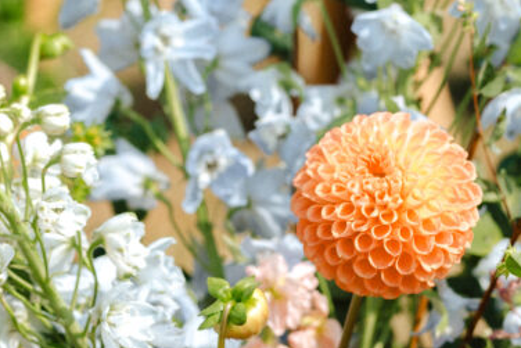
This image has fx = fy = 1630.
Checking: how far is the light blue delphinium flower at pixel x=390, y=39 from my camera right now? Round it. about 0.74 meters
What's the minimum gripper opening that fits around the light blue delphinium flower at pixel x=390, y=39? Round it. about 0.03 meters
